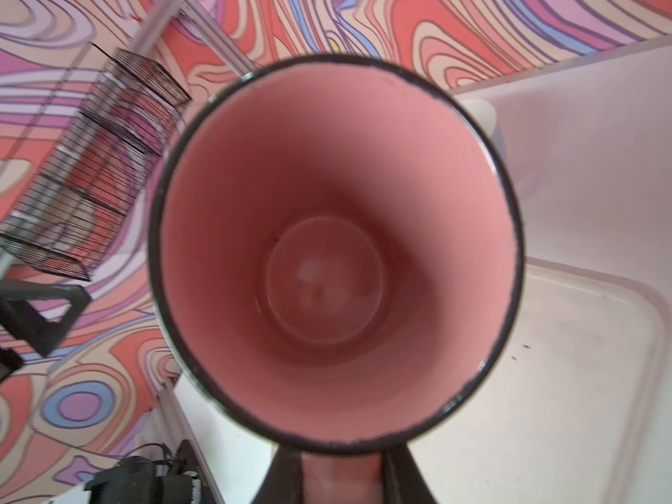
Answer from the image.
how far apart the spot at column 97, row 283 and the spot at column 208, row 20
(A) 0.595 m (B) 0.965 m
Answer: A
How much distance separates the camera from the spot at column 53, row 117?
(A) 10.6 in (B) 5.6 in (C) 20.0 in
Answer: C
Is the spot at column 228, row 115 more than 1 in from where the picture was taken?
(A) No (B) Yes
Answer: B
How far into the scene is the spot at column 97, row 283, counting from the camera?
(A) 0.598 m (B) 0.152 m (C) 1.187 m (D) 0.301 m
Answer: A
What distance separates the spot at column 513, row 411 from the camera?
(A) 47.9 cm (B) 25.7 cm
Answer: B
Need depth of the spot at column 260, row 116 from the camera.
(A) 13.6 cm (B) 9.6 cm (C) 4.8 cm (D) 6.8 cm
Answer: D
